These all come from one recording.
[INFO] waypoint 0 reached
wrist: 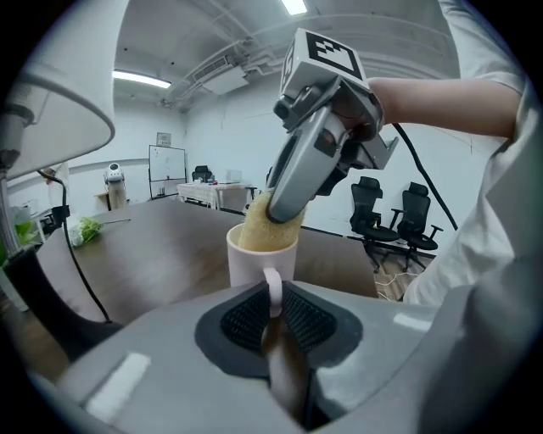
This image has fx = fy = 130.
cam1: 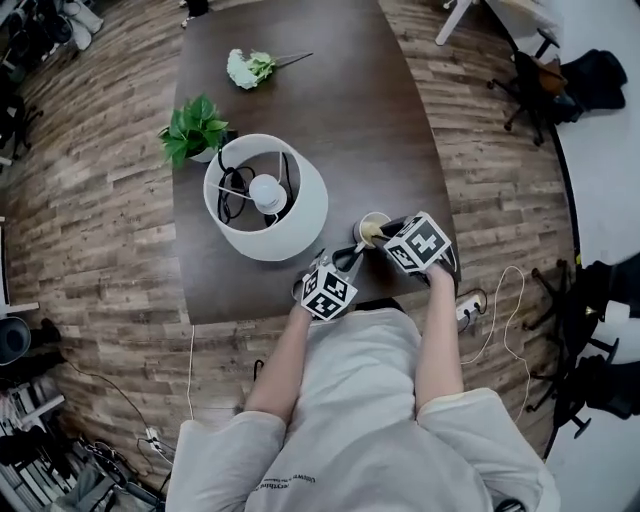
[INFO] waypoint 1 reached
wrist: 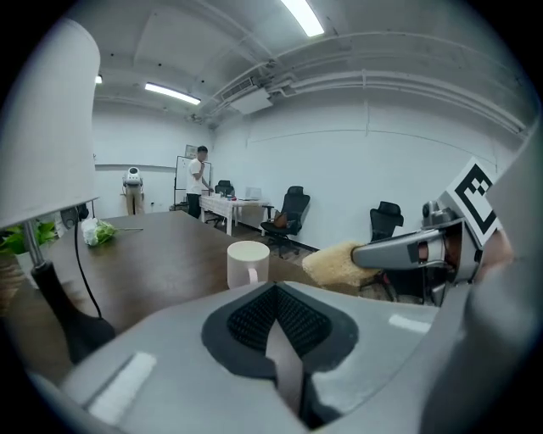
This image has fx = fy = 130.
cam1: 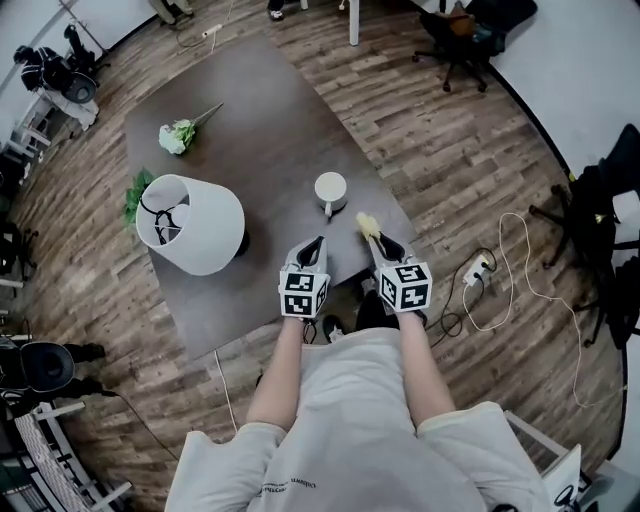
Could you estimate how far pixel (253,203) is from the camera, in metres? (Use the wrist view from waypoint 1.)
2.20 metres.
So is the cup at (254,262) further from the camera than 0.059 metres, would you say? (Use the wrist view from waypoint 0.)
Yep.
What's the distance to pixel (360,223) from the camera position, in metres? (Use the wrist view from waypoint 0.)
1.69 metres.
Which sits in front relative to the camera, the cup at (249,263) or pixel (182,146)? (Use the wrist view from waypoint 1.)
The cup at (249,263).
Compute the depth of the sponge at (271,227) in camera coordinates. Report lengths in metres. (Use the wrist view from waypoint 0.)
0.11 metres.
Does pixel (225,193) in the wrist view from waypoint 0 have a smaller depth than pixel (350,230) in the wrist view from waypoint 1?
Nope.
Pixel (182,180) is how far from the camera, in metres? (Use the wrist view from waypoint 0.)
3.25 metres.
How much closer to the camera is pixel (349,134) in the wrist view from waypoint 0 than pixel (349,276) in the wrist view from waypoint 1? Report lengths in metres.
0.03 metres.
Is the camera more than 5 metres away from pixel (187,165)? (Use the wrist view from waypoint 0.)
Nope.
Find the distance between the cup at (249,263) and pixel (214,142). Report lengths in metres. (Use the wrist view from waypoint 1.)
4.65 metres.
